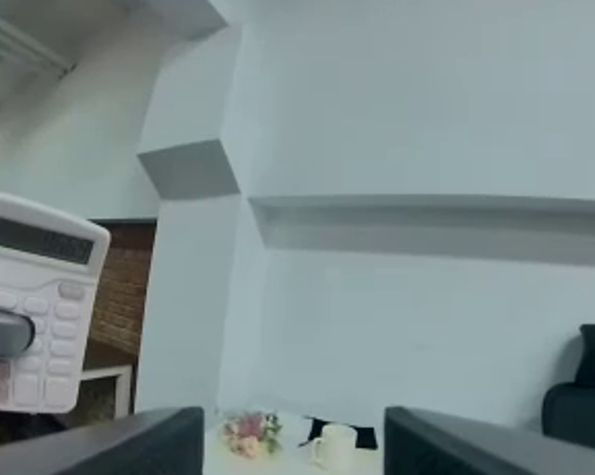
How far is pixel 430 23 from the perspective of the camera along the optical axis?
95.1 centimetres

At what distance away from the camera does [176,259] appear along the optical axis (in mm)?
1103

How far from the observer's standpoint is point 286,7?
1228 millimetres

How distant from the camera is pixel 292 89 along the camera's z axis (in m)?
1.098

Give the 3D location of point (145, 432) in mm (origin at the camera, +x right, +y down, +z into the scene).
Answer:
(-45, 58, 78)

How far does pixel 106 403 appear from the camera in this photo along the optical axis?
1.380m

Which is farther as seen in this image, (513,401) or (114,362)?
(114,362)

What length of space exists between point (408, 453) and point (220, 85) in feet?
3.721

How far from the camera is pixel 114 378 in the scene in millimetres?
1368

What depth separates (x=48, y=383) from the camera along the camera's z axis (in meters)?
0.168

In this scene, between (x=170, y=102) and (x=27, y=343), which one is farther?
(x=170, y=102)

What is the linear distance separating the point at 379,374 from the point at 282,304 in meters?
0.411

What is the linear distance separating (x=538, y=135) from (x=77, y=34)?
3414 mm

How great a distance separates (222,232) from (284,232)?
23.9 cm

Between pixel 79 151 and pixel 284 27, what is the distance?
4.937 feet

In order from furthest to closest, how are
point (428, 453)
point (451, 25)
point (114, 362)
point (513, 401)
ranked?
point (114, 362) → point (451, 25) → point (513, 401) → point (428, 453)

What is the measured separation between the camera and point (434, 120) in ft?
2.861

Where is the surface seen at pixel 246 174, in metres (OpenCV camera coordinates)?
(-0.175, -0.220, 1.067)

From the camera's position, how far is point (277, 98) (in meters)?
1.112

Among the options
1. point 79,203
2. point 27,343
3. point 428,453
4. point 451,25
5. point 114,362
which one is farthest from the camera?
point 79,203

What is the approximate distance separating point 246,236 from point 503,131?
0.870 m

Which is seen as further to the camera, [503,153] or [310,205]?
[310,205]

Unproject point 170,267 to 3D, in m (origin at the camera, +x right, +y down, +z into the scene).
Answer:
(-0.474, 0.110, 1.107)
